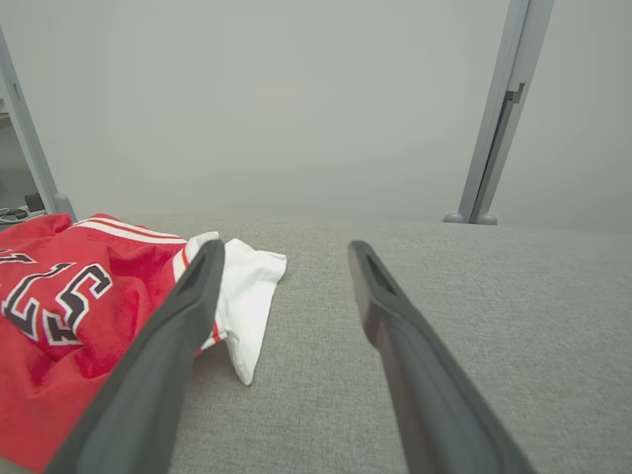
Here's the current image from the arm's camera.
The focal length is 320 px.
Where along the depth axis is the garment at (x=47, y=310), counting from the camera?
162 mm
Distance of pixel (x=271, y=102) from camera < 290 mm?
no
For this image, determine the depth of the metal frame leg at (x=16, y=112).
673 mm
